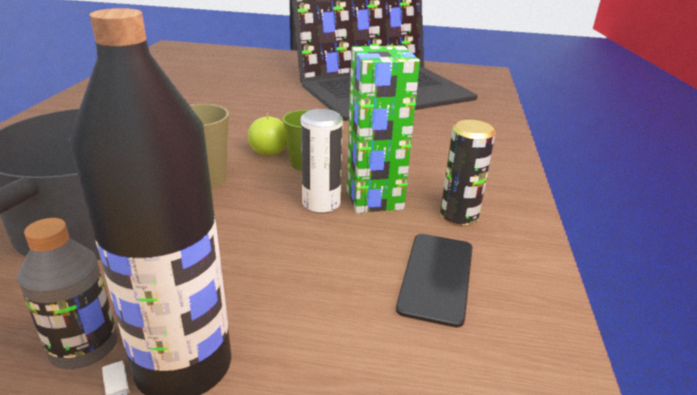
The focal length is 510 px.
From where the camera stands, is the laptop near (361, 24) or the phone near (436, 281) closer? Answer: The phone sits closer.
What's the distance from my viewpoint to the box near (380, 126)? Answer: Maybe 0.648 m.
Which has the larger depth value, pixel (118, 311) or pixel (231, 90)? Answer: Pixel (231, 90) is further away.
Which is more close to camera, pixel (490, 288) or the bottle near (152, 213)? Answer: The bottle near (152, 213) is in front.
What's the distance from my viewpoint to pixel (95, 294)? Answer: Maybe 0.453 m.
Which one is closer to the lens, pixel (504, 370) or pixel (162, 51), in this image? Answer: Pixel (504, 370), it seems.
